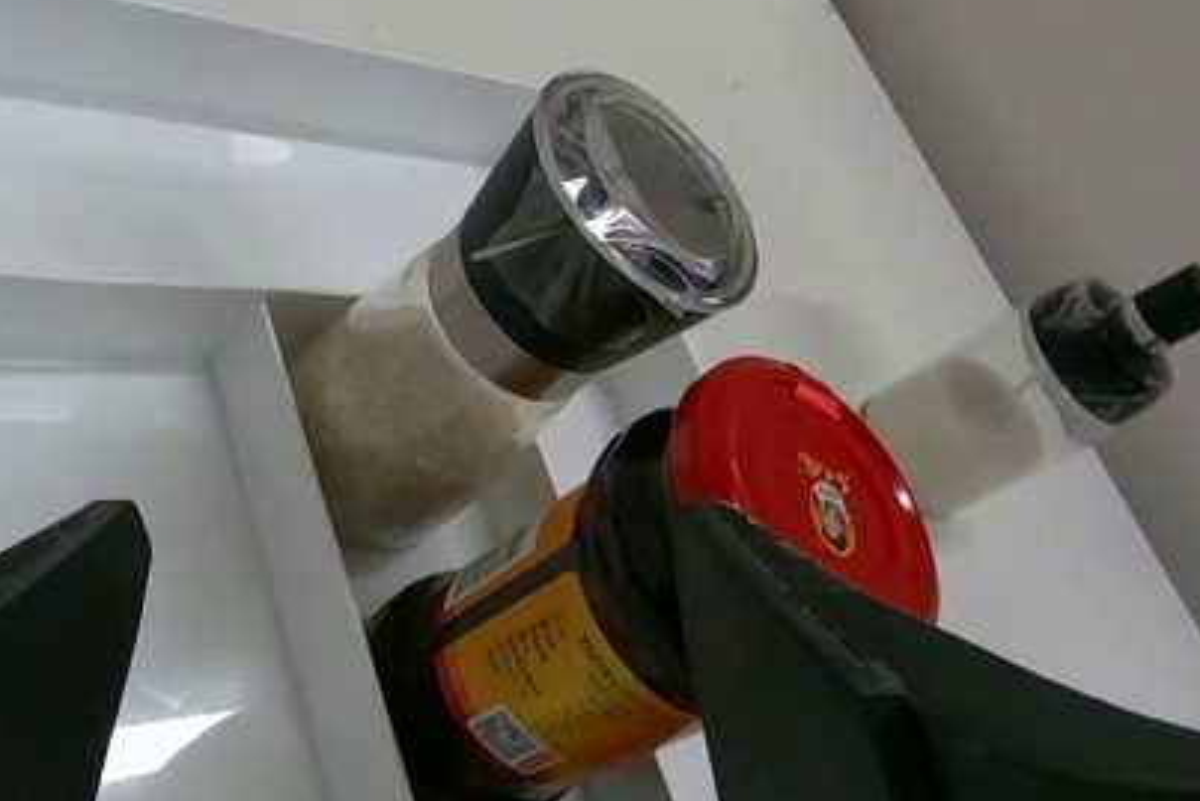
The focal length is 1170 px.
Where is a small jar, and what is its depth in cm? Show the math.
Position in the image: (534, 665)
Edges: (388, 706), (888, 462)
Size in pixels = sqrt((888 - 388)**2 + (706 - 462)**2) = 556 px
Real size ~ 12.5 cm
Distance from the camera = focal length * real size / size in pixels = 1170 * 12.5 / 556 = 26.3 cm
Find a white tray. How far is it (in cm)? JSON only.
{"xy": [69, 203], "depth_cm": 33.1}
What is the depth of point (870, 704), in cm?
8.3
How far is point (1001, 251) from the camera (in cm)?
76.2
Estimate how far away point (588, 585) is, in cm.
22.4
